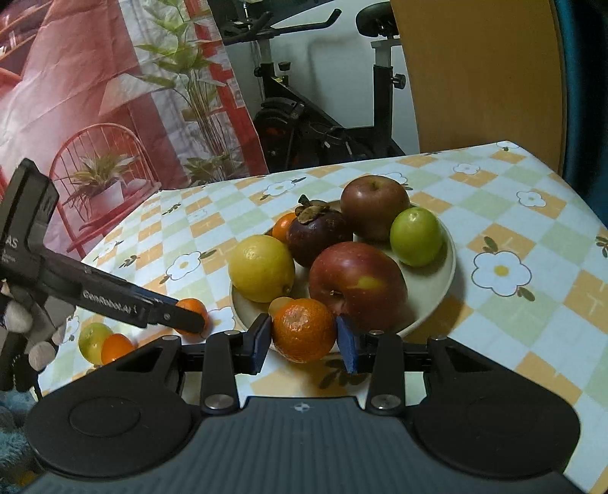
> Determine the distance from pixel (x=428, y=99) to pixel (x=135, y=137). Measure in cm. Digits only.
94.9
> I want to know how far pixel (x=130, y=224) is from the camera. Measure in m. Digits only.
0.559
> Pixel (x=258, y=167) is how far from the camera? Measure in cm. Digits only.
124.8
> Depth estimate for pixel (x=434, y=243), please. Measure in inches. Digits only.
7.8
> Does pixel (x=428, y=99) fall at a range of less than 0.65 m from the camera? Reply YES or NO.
YES
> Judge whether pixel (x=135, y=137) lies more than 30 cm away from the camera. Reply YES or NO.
YES
